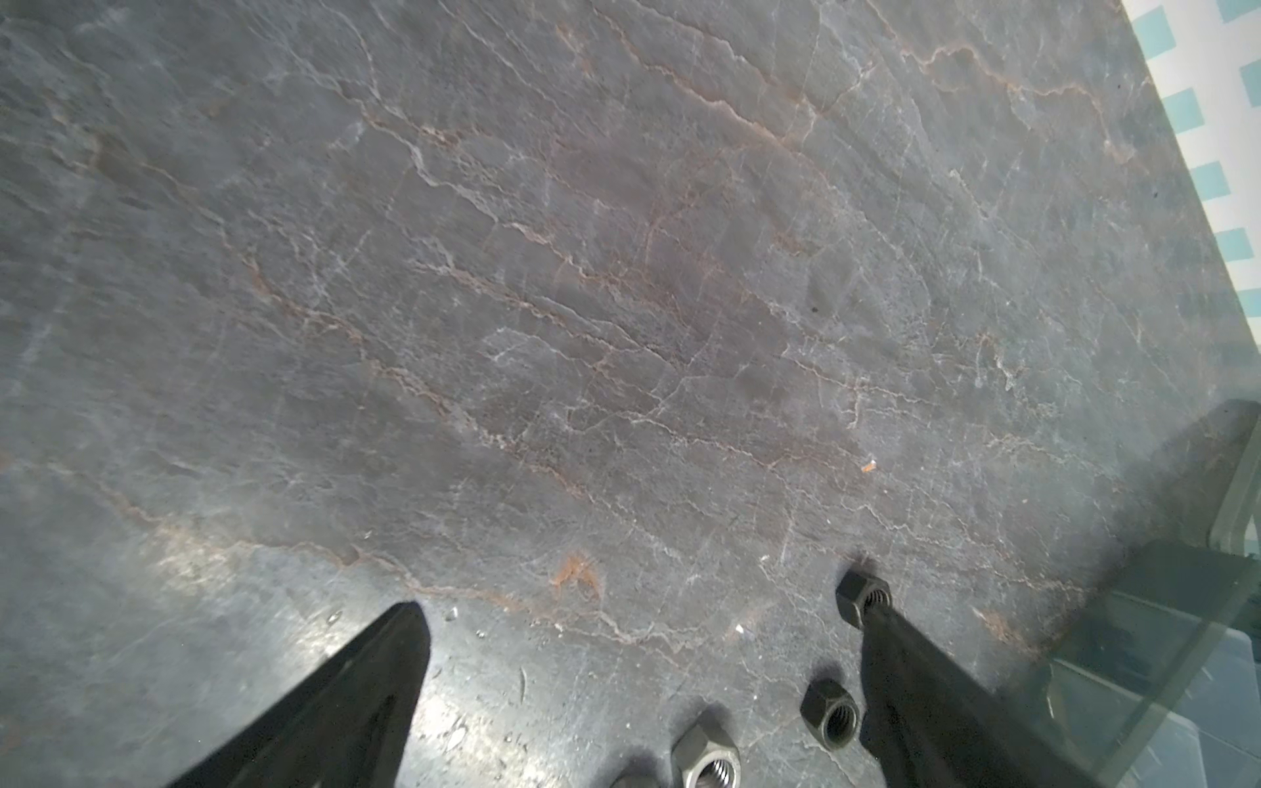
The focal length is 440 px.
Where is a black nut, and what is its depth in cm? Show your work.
Location: (860, 592)
Opposite edges: (839, 612), (880, 579)
Size in pixels = sqrt((880 - 839)**2 + (612 - 579)**2) = 53 px
Physical size ~ 2.2 cm
Depth = focal length * physical size / size in pixels = 440 * 2.2 / 53 = 18.3 cm
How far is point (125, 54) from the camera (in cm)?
11.1
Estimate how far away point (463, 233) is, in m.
0.14
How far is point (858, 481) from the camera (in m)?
0.20
